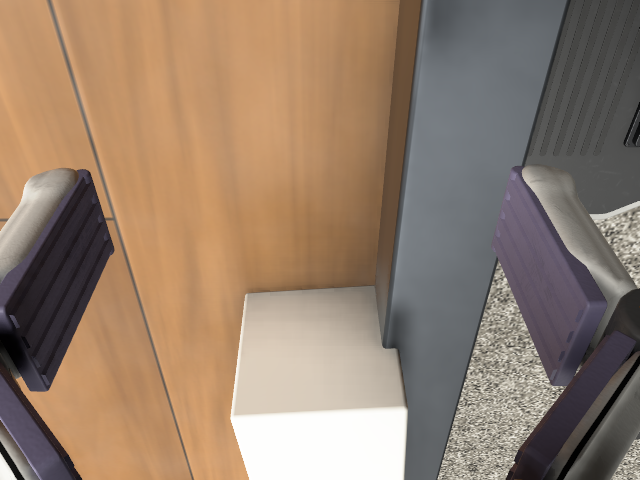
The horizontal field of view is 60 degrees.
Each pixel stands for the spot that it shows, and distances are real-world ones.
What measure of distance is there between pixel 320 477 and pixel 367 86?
0.553ft

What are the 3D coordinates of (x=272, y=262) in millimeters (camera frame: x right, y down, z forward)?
(-22, 10, 259)

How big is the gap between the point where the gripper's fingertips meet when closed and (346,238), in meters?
0.116

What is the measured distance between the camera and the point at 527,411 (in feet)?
6.040

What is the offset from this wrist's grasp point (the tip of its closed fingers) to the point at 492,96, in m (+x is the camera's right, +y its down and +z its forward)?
(0.055, -0.034, 0.028)

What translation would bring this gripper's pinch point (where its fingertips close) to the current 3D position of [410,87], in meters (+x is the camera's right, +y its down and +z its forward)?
(0.031, -0.037, 0.028)

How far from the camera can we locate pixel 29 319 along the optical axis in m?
0.102

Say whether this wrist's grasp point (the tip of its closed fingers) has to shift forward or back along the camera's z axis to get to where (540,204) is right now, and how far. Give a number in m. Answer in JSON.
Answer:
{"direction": "back", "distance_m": 0.019}

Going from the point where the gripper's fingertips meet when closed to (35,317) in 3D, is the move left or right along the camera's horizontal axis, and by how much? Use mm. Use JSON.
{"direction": "left", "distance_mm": 48}

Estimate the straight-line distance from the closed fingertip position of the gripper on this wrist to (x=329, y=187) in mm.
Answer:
98

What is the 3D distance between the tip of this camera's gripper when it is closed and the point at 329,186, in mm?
98

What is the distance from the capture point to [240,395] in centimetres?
22.6

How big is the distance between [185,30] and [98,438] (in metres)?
0.274

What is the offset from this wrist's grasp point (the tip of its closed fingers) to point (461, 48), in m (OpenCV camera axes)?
(0.044, -0.045, 0.019)

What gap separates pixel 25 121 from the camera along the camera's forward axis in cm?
21.1

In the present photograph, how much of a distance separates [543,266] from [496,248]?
2.6cm

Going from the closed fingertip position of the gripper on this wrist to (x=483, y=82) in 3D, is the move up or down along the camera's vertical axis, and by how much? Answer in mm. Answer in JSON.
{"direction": "up", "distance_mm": 38}

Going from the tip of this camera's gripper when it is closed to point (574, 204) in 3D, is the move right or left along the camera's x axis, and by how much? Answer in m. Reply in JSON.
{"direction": "right", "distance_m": 0.058}

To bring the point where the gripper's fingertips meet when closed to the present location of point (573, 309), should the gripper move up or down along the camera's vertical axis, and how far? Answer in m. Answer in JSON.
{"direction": "down", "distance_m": 0.020}

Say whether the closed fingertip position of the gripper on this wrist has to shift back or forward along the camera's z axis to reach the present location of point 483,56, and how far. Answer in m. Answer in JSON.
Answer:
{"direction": "forward", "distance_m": 0.020}
